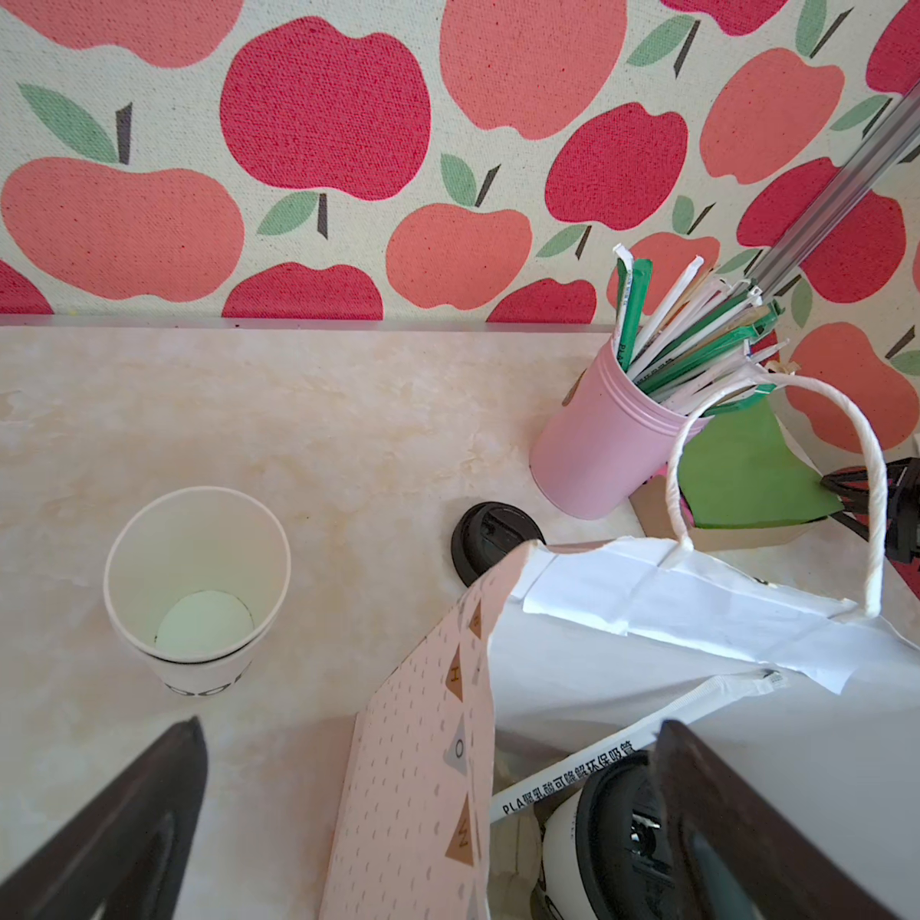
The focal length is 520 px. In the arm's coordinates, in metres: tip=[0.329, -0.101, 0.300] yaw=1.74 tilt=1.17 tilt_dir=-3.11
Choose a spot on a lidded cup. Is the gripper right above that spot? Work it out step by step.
Lidded cup: at (602, 836)
Spot straight below the gripper: (281, 847)
Gap right in the image ≈ 0.141 m
Gap up in the image ≈ 0.000 m
Image right, in the arm's axes = (cos(yaw), sin(yaw)) = (cos(1.74), sin(1.74)) = (-0.168, 0.986)
Image up, in the arm's axes = (-sin(yaw), cos(yaw)) = (-0.986, -0.168)
Move = gap right * image right + gap up * image up = 0.141 * (-0.168, 0.986) + 0.000 * (-0.986, -0.168) = (-0.024, 0.139) m
Goal = tip + move = (0.329, -0.101) + (-0.024, 0.139) = (0.305, 0.038) m
Distance to move = sqrt((-0.024)^2 + 0.139^2) = 0.141 m
Lined up (within 0.02 m)? 0.141 >= 0.02, so no
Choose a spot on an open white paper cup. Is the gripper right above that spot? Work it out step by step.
Open white paper cup: at (197, 583)
Spot straight below the gripper: (281, 847)
Gap right in the image ≈ -0.083 m
Gap up in the image ≈ 0.133 m
Image right, in the arm's axes = (cos(yaw), sin(yaw)) = (cos(1.74), sin(1.74)) = (-0.168, 0.986)
Image up, in the arm's axes = (-sin(yaw), cos(yaw)) = (-0.986, -0.168)
Move = gap right * image right + gap up * image up = -0.083 * (-0.168, 0.986) + 0.133 * (-0.986, -0.168) = (-0.117, -0.104) m
Goal = tip + move = (0.329, -0.101) + (-0.117, -0.104) = (0.212, -0.205) m
Distance to move = sqrt((-0.117)^2 + (-0.104)^2) = 0.157 m
Lined up (within 0.02 m)? 0.157 >= 0.02, so no
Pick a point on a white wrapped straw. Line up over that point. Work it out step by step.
White wrapped straw: at (614, 748)
Spot straight below the gripper: (281, 847)
Gap right in the image ≈ 0.152 m
Gap up in the image ≈ 0.036 m
Image right, in the arm's axes = (cos(yaw), sin(yaw)) = (cos(1.74), sin(1.74)) = (-0.168, 0.986)
Image up, in the arm's axes = (-sin(yaw), cos(yaw)) = (-0.986, -0.168)
Move = gap right * image right + gap up * image up = 0.152 * (-0.168, 0.986) + 0.036 * (-0.986, -0.168) = (-0.061, 0.144) m
Goal = tip + move = (0.329, -0.101) + (-0.061, 0.144) = (0.268, 0.043) m
Distance to move = sqrt((-0.061)^2 + 0.144^2) = 0.156 m
Lined up before the move (within 0.02 m)? 0.156 >= 0.02, so no
